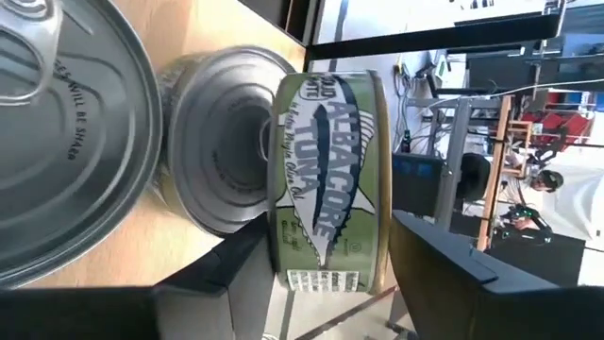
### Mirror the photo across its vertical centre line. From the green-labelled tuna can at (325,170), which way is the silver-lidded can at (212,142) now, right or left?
Right.

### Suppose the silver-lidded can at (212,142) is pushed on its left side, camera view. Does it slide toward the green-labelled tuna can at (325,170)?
Yes.

